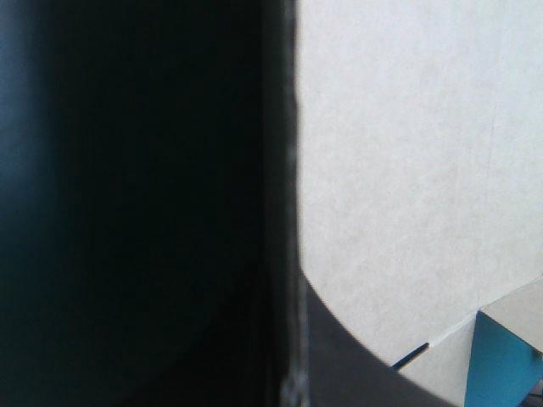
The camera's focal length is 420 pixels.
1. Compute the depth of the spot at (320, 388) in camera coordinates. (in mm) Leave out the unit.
61
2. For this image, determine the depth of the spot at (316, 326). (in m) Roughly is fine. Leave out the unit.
0.08
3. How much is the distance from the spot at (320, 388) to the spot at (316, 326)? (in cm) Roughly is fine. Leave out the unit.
2
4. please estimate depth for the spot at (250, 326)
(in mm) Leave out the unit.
83
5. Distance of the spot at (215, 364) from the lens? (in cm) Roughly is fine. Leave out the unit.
7
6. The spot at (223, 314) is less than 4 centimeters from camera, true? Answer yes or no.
No.
